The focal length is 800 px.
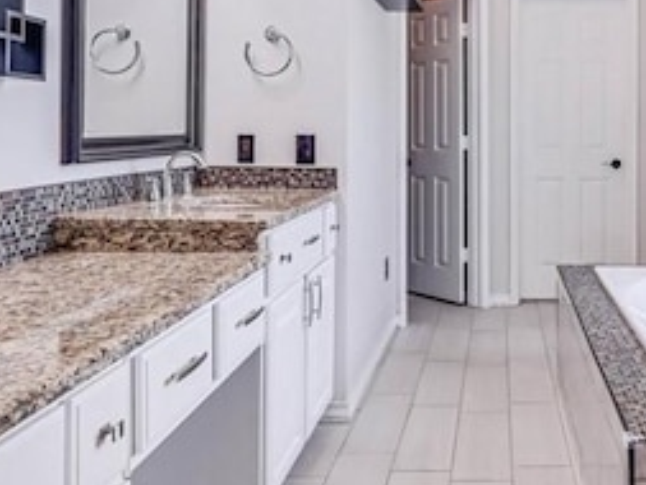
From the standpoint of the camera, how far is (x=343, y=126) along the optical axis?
3.09m

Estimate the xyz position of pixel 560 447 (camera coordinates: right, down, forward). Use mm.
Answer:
(832, 715, 2799)

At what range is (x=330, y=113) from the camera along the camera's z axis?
309cm

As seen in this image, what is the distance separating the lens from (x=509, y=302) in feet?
16.1

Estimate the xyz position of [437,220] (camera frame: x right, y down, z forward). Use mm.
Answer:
(735, -138, 5069)

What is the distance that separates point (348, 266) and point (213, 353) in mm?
1438

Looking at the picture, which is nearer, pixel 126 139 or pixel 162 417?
pixel 162 417

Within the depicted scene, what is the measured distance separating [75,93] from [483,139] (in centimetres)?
293

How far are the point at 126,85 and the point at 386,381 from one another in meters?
1.73

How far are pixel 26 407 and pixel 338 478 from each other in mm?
1798

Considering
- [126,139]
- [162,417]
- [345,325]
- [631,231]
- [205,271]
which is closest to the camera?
[162,417]

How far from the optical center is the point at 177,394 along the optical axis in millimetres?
1603

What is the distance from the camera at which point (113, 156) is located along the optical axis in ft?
8.31

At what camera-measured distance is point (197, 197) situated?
2.88 meters

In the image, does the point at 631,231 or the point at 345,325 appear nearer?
the point at 345,325

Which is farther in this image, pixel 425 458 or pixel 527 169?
pixel 527 169

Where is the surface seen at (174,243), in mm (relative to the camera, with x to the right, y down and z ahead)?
(-358, -7, 2194)

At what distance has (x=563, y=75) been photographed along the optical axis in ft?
15.5

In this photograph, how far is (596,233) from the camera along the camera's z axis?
4803 millimetres

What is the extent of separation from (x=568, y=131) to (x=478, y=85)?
638 millimetres

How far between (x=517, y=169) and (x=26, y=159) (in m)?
3.28

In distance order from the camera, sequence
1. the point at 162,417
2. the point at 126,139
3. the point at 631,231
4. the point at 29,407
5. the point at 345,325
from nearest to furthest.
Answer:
1. the point at 29,407
2. the point at 162,417
3. the point at 126,139
4. the point at 345,325
5. the point at 631,231

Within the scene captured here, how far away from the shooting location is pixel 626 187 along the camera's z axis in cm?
471
